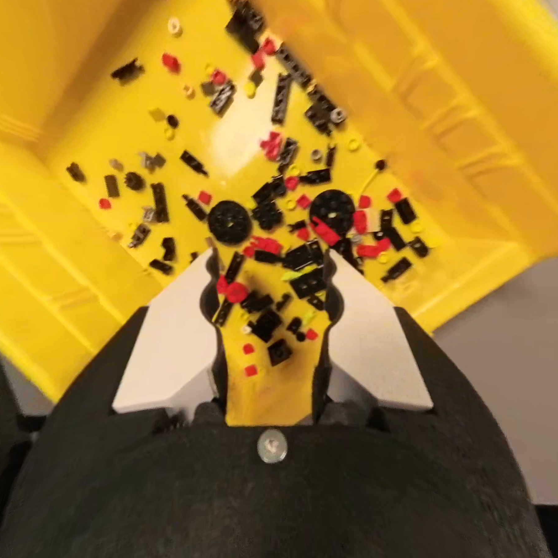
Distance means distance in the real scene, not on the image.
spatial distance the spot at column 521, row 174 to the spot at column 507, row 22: 5.1 cm
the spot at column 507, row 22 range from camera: 6.7 cm
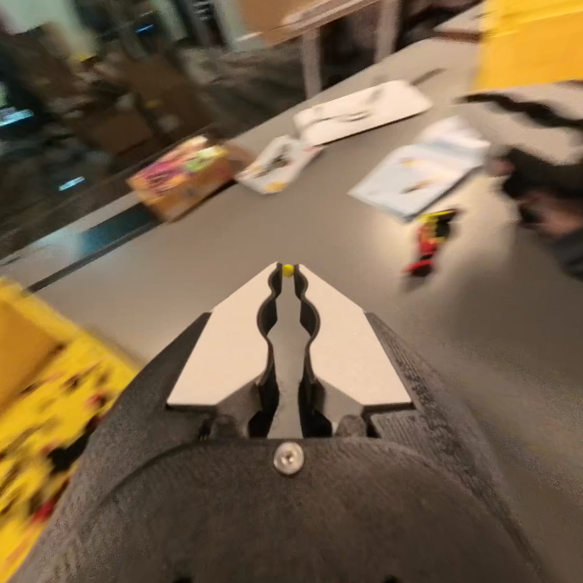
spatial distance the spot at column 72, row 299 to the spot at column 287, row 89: 290.5 cm
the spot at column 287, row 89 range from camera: 244.5 cm
